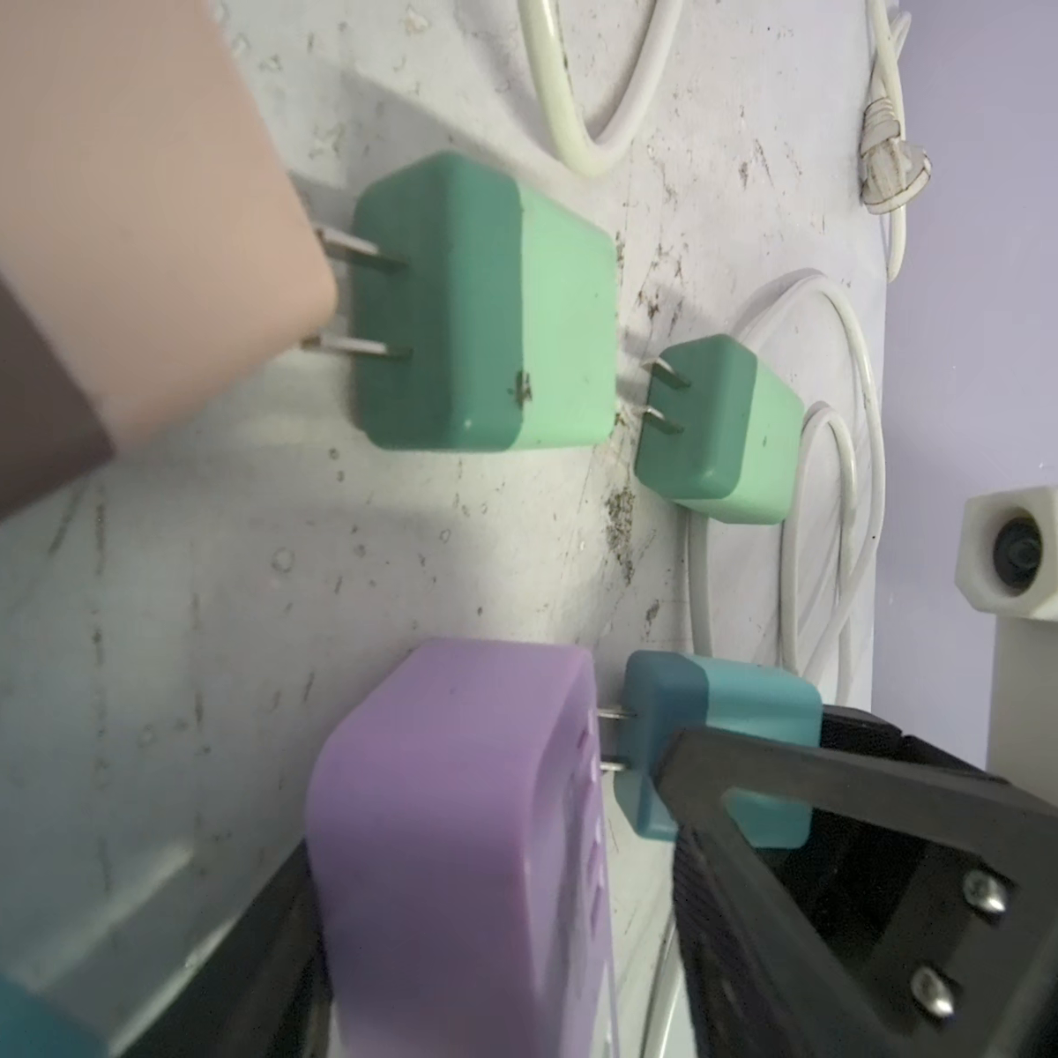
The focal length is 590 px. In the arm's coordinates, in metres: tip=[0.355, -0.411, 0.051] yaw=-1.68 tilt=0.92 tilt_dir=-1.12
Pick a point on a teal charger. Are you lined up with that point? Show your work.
Teal charger: at (682, 689)
Where the gripper would land if lowered vertically: (512, 864)
Gap right in the picture ≈ 0.068 m
Gap up in the picture ≈ 0.010 m
Picture right, in the arm's axes = (cos(yaw), sin(yaw)) = (cos(-1.68), sin(-1.68)) = (-0.109, -0.994)
Picture up, in the arm's axes = (-sin(yaw), cos(yaw)) = (0.994, -0.109)
Move = gap right · picture right + gap up · picture up = 0.068 · (-0.109, -0.994) + 0.010 · (0.994, -0.109) = (0.003, -0.069) m
New position = tip + move = (0.355, -0.411) + (0.003, -0.069) = (0.358, -0.480) m
Length of the move = √(0.003² + (-0.069)²) = 0.069 m
Lined up (within 0.02 m)? 0.069 ≥ 0.02, so no
